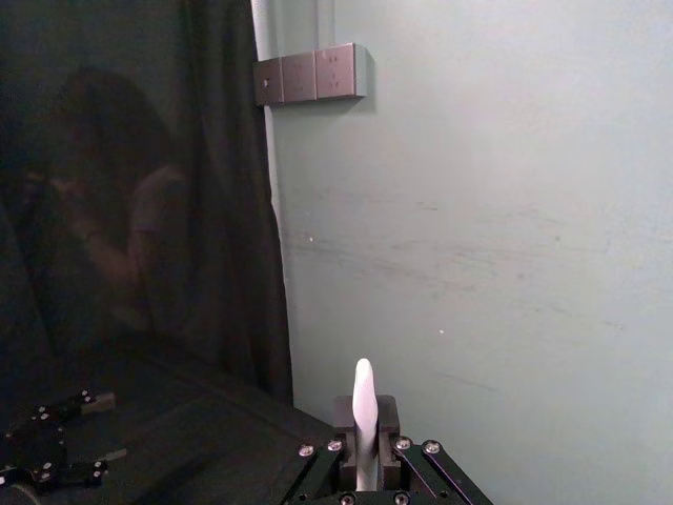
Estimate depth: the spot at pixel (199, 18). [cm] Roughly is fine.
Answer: about 82 cm
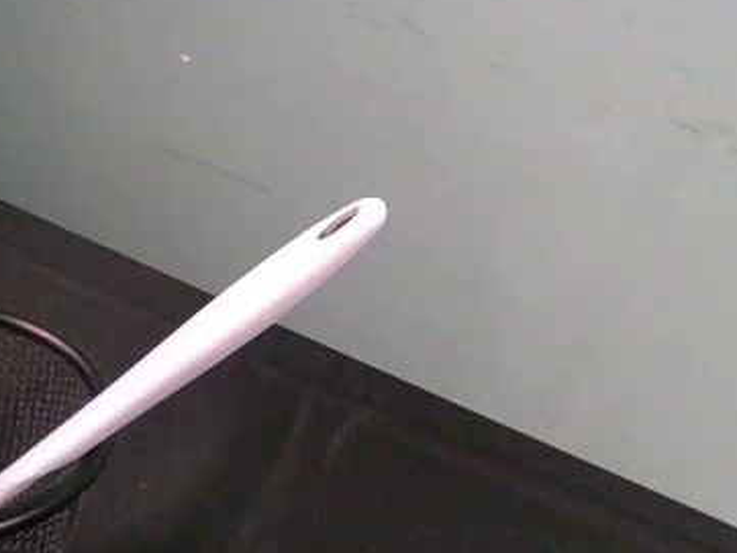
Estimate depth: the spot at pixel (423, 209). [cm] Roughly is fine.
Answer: about 73 cm
